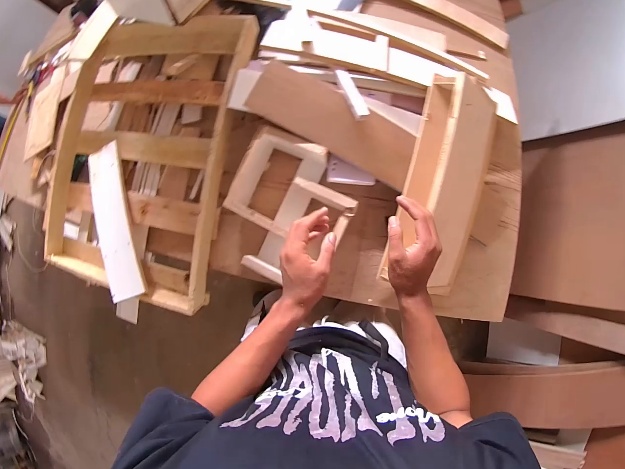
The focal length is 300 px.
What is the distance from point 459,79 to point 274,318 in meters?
0.551

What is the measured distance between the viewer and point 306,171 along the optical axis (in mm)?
719

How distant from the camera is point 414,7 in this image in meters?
0.744

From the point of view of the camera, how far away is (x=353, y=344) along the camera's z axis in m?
0.510

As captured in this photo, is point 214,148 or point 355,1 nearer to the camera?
point 214,148

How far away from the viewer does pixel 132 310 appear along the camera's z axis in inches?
30.23

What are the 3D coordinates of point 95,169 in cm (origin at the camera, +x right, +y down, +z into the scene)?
(-62.4, -17.5, 68.5)

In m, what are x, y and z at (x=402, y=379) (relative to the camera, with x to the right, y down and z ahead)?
(0.145, 0.235, 0.431)

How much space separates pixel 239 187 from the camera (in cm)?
65.4

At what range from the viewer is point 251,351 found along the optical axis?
0.408 meters

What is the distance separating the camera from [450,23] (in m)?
0.740

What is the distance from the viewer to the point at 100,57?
636 mm

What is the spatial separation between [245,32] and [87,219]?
74.2cm

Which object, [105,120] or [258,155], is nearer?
[258,155]

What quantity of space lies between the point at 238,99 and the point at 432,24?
0.681 meters

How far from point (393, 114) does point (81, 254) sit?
3.241 ft

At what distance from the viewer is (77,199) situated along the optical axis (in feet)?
2.469

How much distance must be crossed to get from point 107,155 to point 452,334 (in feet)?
4.988

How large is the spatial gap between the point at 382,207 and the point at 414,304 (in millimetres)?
353

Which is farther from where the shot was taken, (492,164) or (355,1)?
(355,1)

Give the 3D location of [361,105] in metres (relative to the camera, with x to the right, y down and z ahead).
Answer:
(0.103, -0.266, 0.578)
